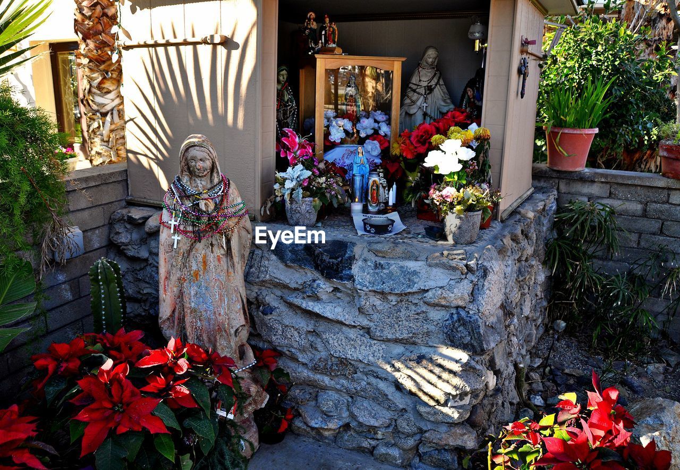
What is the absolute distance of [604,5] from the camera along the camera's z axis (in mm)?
6832

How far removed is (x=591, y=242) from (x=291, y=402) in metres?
3.24

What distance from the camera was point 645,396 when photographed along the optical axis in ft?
15.3

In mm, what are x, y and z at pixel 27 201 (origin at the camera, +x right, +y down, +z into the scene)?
(-1614, -171, 2969)

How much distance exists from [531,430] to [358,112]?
2.69m

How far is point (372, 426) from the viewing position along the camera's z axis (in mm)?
3492

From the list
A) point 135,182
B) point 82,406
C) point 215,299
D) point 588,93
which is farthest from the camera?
point 588,93

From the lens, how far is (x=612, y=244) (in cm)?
516

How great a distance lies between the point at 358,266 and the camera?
11.3ft

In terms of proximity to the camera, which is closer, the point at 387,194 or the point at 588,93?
the point at 387,194

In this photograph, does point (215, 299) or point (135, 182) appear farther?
point (135, 182)

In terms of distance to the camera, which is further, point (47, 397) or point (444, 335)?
point (444, 335)

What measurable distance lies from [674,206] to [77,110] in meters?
6.78

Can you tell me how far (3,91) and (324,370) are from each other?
234cm

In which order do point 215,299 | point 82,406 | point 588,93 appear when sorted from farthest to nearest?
point 588,93
point 215,299
point 82,406

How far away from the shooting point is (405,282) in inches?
131

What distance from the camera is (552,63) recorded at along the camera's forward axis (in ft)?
20.9

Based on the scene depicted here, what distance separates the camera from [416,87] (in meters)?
4.89

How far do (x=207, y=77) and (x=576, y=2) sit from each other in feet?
10.4

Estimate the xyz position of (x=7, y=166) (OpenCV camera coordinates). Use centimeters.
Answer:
(-160, -33, 277)

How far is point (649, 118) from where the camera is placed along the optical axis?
587 centimetres

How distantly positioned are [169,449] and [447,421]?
1.60 metres

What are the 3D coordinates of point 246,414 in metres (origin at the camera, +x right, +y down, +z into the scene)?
(-0.54, 1.04, 3.33)
